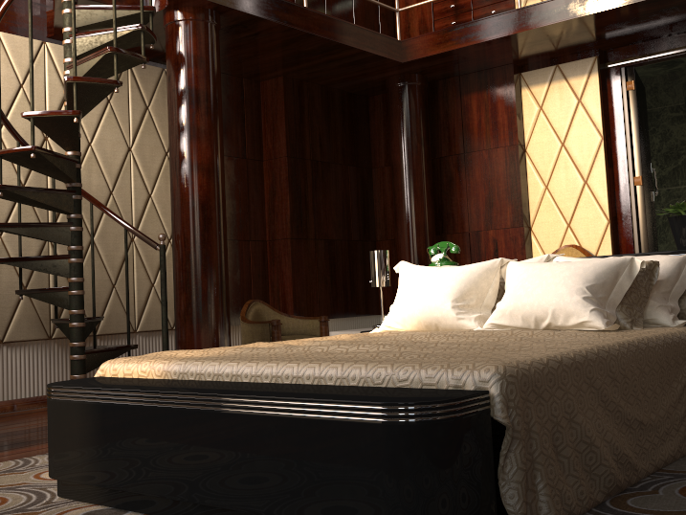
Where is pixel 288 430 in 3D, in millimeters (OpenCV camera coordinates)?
(-119, 377, 1870)

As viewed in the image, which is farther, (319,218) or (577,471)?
(319,218)

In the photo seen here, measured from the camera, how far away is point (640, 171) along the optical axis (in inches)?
234

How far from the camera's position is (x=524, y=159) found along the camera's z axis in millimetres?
6295

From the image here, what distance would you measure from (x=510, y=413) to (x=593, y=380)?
44 centimetres

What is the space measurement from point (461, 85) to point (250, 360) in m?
4.64

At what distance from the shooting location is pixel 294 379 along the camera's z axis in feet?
7.18

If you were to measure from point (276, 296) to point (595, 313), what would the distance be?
145 inches

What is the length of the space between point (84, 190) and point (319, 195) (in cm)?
209

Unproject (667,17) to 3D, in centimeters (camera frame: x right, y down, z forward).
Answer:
(206, -152, 536)

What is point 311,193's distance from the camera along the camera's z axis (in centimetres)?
644

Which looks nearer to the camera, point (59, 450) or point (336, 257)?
point (59, 450)

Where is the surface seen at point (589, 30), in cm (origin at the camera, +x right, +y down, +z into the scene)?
(162, -149, 553)

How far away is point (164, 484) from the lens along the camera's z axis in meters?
2.13

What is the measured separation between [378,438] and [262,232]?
471 cm

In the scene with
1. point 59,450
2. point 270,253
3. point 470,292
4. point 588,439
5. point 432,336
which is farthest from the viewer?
point 270,253

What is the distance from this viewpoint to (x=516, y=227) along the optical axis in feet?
20.5

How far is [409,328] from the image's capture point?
11.1ft

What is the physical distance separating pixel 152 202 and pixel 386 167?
7.15 feet

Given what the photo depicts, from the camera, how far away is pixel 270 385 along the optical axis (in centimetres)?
216

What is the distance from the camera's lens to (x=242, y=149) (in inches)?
246

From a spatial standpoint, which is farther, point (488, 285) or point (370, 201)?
point (370, 201)

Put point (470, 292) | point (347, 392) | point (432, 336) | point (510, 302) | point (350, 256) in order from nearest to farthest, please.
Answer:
point (347, 392), point (432, 336), point (510, 302), point (470, 292), point (350, 256)
